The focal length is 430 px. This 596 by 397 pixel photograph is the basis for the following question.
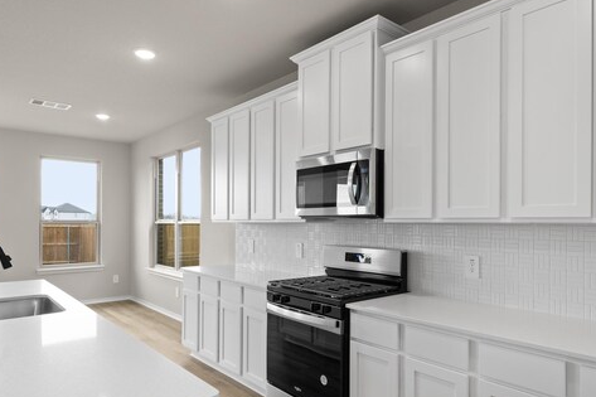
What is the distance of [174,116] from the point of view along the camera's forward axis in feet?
18.2

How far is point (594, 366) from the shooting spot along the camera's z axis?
1.49 meters

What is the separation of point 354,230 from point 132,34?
84.3 inches

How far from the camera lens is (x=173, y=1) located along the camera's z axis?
8.81ft

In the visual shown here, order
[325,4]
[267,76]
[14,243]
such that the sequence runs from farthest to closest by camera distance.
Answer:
1. [14,243]
2. [267,76]
3. [325,4]

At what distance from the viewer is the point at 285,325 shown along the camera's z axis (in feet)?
9.20

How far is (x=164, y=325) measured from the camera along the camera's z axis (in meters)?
5.47

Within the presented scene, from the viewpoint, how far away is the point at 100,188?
23.1 feet

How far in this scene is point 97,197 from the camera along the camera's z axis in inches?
277

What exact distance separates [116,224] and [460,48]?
249 inches

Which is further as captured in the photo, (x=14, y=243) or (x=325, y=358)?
(x=14, y=243)

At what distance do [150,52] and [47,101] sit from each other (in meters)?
2.11

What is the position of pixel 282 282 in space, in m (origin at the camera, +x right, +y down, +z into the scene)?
(-0.10, 0.58, 2.91)

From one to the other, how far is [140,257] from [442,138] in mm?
5810

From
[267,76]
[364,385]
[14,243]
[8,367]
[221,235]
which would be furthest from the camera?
[14,243]

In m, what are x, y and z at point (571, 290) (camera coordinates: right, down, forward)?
(1.35, 0.46, 2.06)

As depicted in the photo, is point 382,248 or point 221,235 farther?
point 221,235

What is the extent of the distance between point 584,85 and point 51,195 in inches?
272

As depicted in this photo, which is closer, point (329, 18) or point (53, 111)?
point (329, 18)

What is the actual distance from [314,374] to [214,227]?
2819 millimetres

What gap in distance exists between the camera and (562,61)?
1873mm

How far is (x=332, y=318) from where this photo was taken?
7.98 feet

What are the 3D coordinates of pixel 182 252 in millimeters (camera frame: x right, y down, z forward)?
(-1625, 766, 5979)
